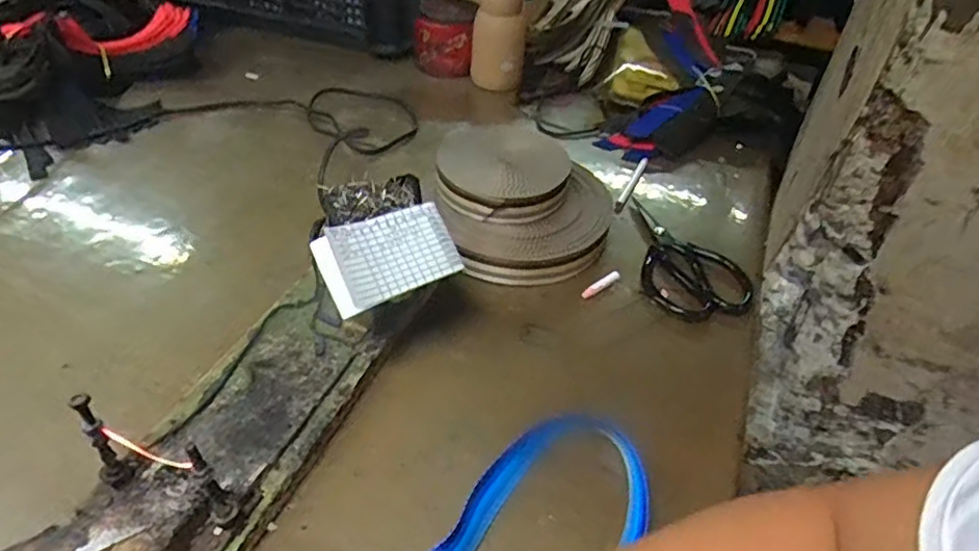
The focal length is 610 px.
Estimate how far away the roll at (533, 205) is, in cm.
62.2
